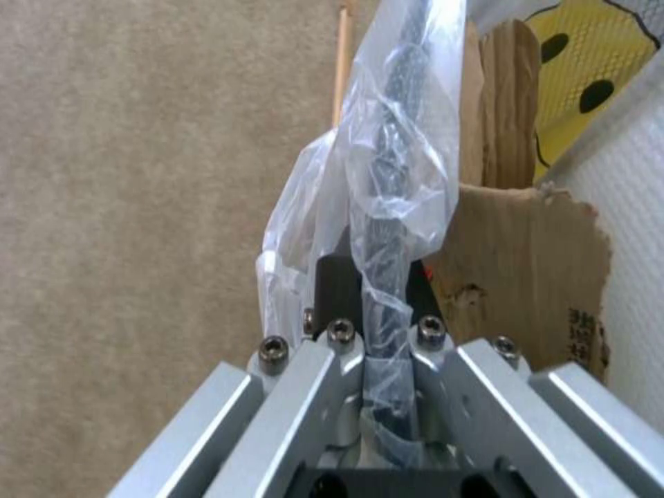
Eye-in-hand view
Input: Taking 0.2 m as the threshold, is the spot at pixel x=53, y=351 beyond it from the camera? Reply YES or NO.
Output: YES
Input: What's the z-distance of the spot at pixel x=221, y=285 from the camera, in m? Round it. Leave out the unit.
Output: 0.37
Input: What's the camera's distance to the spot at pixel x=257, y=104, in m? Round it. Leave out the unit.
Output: 0.44
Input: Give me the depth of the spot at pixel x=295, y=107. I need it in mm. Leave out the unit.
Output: 450
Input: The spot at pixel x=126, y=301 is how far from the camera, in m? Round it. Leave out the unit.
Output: 0.34
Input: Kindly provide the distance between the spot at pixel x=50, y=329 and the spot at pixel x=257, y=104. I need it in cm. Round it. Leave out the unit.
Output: 29
